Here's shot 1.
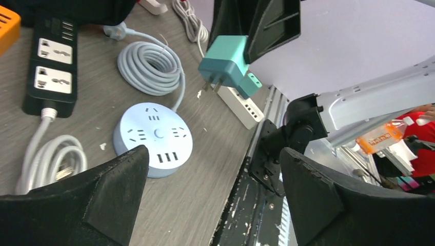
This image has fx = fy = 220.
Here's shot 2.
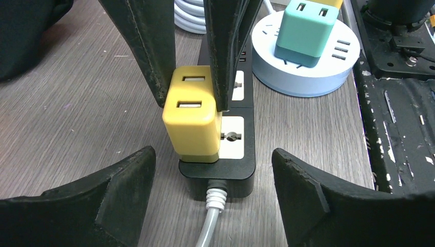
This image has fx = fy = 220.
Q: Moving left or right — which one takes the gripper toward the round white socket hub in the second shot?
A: Right
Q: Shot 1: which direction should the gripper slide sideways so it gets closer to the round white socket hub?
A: Left
